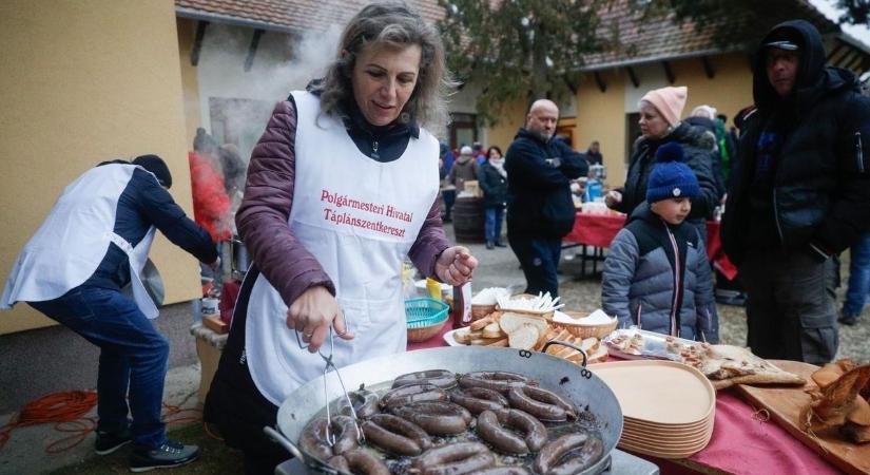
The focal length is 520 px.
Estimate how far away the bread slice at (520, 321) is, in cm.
237.3
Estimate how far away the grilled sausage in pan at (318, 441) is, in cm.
122.2
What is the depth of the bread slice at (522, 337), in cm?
226.0
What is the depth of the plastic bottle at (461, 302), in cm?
281.2
